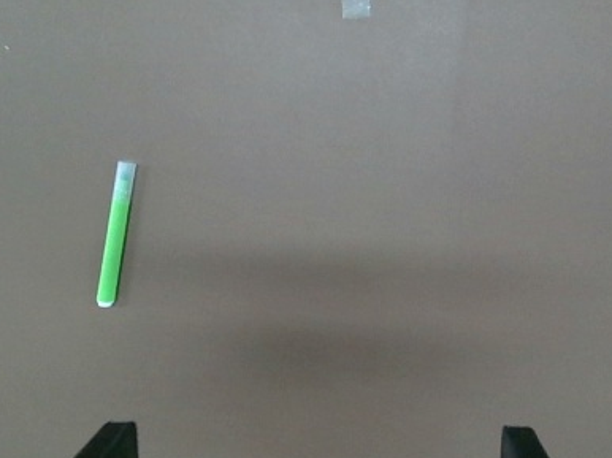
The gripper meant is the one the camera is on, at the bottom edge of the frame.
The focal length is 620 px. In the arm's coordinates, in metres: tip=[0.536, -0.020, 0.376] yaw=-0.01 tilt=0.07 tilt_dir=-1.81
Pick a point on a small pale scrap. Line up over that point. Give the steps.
Small pale scrap: pixel (357, 2)
Spot straight below the gripper: (355, 208)
Offset right in the image ≈ 0.004 m
Offset up in the image ≈ 0.176 m
Image right, in the arm's axes = (cos(yaw), sin(yaw)) = (cos(-0.01), sin(-0.01)) = (1.000, -0.010)
Image up, in the arm's axes = (-sin(yaw), cos(yaw)) = (0.010, 1.000)
Move = offset right × image right + offset up × image up = 0.004 × (1.000, -0.010) + 0.176 × (0.010, 1.000) = (0.006, 0.176) m
New position = tip + move = (0.536, -0.020) + (0.006, 0.176) = (0.542, 0.156) m
Length of the move = √(0.006² + 0.176²) = 0.176 m
Lined up already (within 0.02 m)? 0.176 ≥ 0.02, so no
